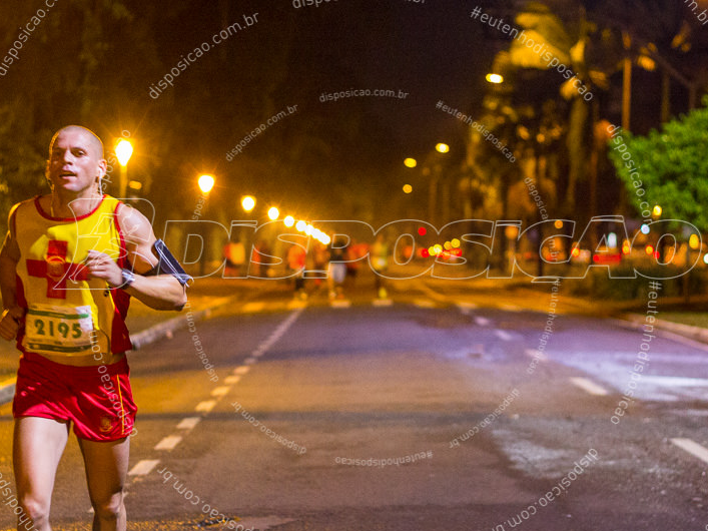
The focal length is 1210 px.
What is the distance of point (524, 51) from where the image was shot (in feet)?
250

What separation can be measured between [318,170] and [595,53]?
13.3 meters

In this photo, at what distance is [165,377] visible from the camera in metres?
16.2

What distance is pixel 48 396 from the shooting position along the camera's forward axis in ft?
16.1

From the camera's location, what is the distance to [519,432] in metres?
10.9

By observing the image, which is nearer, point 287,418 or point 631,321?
point 287,418

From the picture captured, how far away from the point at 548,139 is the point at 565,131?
155 inches

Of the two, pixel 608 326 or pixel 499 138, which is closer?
pixel 608 326

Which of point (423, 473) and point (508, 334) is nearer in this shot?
point (423, 473)

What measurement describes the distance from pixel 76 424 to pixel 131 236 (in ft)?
2.66

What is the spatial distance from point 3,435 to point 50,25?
8302 mm

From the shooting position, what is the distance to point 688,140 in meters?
28.5

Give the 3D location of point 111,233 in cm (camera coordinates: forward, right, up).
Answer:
(484, -97, 13)

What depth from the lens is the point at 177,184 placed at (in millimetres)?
42433

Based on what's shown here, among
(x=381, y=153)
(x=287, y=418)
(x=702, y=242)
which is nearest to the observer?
(x=287, y=418)

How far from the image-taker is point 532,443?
404 inches

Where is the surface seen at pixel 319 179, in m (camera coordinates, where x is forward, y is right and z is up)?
(49.28, -1.39, 3.50)

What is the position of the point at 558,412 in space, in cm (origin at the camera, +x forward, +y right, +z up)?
(1218, 207, -149)

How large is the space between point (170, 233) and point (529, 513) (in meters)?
47.9

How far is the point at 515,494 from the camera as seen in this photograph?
26.6ft

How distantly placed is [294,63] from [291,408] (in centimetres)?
2296

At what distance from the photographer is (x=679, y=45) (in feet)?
132

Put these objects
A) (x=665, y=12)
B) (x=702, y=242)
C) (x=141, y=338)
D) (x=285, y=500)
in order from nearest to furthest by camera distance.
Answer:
(x=285, y=500) → (x=141, y=338) → (x=702, y=242) → (x=665, y=12)
